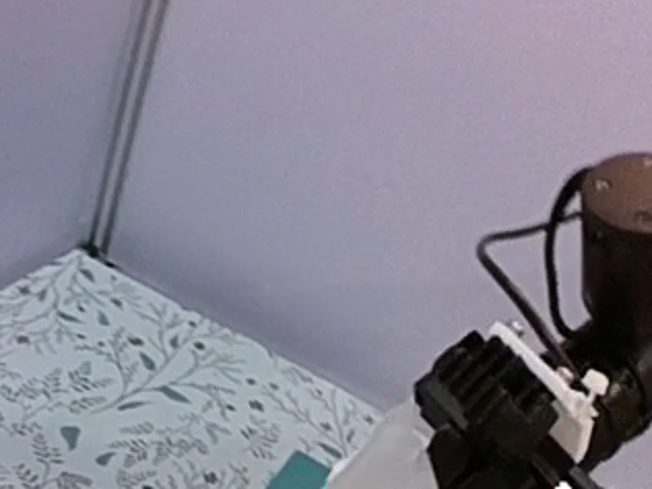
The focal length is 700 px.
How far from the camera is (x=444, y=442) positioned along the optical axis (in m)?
0.27

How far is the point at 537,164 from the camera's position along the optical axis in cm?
73.6

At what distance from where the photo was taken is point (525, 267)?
0.77 m

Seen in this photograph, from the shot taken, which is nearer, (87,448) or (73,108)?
(87,448)

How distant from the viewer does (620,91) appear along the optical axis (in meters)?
0.69

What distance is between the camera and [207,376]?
0.74 m

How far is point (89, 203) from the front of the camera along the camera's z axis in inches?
34.81

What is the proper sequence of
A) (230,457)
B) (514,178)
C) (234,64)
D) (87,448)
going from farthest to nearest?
1. (234,64)
2. (514,178)
3. (230,457)
4. (87,448)

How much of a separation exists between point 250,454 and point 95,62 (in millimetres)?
468

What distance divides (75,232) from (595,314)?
2.405 feet

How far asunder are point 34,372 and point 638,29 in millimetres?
704

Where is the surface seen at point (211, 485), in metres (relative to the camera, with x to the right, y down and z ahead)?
(-0.100, 0.217, 0.600)

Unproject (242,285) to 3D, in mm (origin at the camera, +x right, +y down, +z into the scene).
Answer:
(-106, 53, 889)

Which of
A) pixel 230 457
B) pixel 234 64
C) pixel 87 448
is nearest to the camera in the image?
pixel 87 448

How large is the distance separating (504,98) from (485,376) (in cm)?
56.9

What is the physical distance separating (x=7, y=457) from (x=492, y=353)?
475 mm

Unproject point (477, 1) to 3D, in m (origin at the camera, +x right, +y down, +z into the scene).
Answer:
(0.164, -0.254, 0.703)

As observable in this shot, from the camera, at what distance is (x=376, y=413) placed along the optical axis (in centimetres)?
79.2

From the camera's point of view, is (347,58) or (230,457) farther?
(347,58)

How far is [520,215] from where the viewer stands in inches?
29.83

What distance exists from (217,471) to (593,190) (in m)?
0.46

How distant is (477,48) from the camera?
2.355 feet

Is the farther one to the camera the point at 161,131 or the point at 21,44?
the point at 161,131
